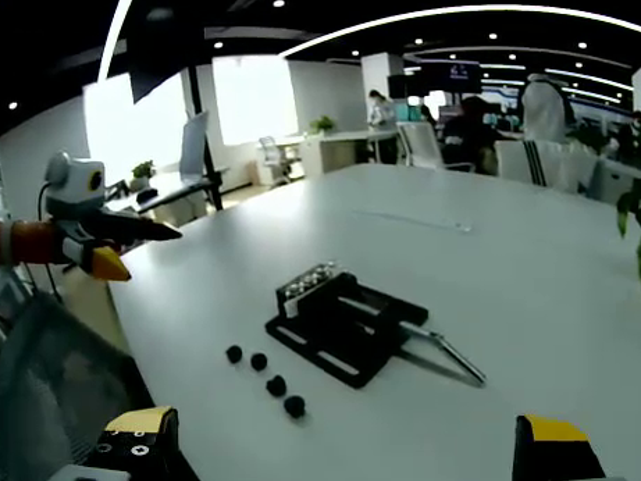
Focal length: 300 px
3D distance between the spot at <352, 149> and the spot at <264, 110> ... 1.78 m
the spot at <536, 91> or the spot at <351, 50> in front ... the spot at <536, 91>
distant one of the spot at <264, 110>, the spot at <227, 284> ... the spot at <264, 110>
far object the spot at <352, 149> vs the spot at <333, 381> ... the spot at <352, 149>
